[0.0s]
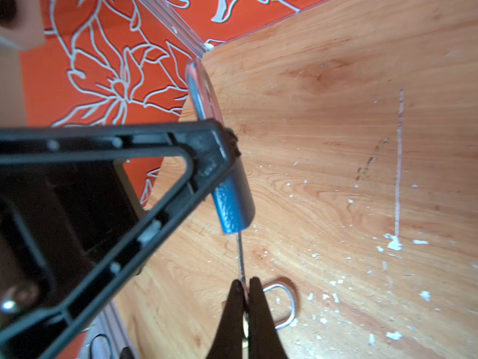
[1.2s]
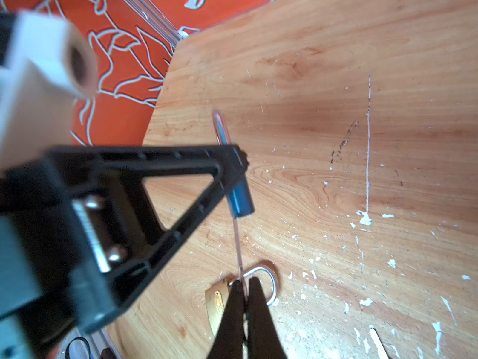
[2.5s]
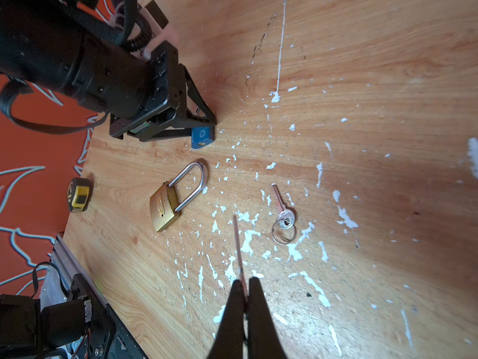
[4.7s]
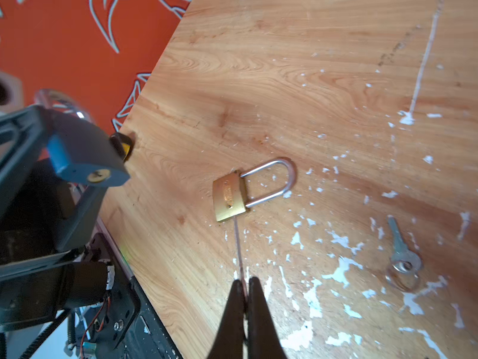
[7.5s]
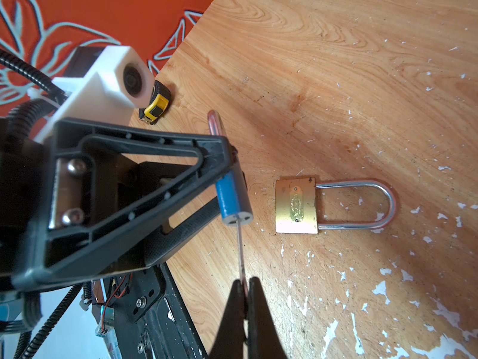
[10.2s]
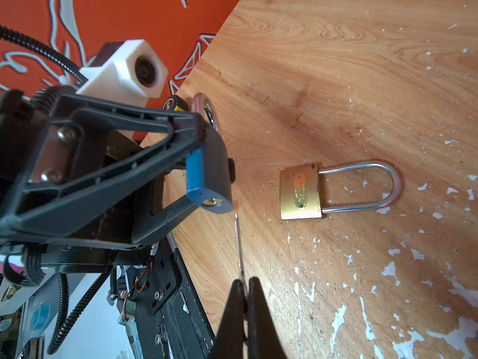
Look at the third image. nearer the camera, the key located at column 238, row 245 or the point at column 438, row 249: The point at column 438, row 249
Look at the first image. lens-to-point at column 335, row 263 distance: 230 mm
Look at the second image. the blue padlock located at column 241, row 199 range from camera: 109 mm
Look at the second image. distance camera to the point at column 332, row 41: 293 mm
